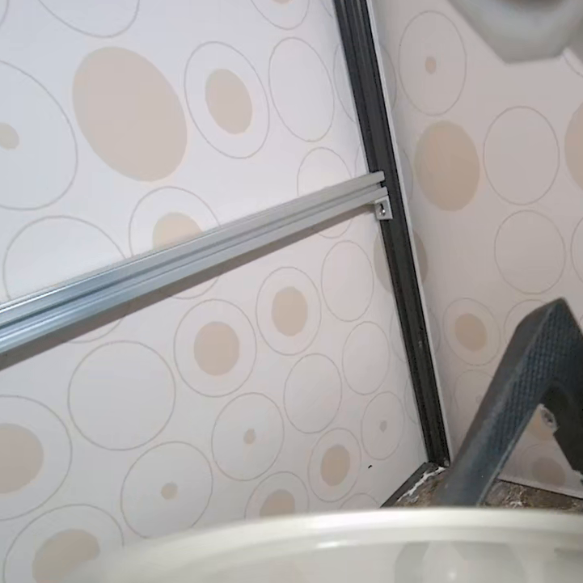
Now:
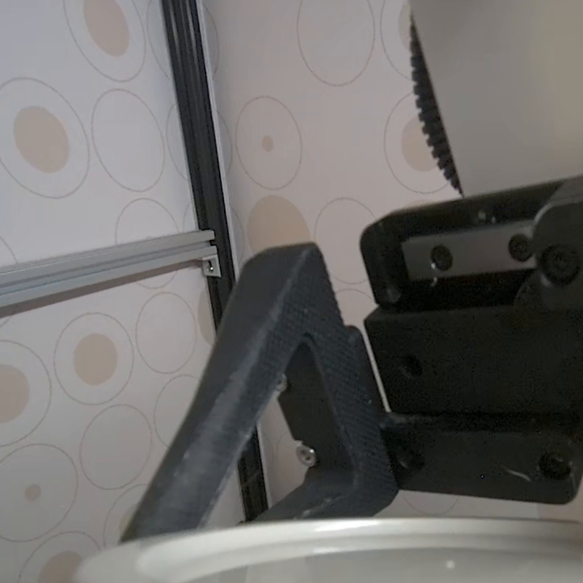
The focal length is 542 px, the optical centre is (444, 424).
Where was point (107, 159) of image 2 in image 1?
[285, 112]
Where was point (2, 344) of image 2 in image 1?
[215, 303]
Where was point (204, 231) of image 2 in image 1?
[374, 173]
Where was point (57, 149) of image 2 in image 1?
[241, 109]
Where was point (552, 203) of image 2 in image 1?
moved
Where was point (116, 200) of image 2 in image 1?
[294, 152]
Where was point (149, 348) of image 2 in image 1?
[333, 297]
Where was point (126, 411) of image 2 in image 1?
[318, 359]
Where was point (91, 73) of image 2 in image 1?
[264, 26]
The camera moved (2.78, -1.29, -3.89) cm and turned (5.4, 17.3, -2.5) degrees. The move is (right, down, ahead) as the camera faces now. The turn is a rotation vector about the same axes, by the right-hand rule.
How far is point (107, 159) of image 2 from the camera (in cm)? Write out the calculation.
Match in image 1: (285, 112)
Lens distortion: small, but non-square pixels can throw off triangulation
Depth ≈ 64.3 cm
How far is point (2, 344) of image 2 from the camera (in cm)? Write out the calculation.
Match in image 1: (215, 303)
Lens distortion: small, but non-square pixels can throw off triangulation
Depth ≈ 56.2 cm
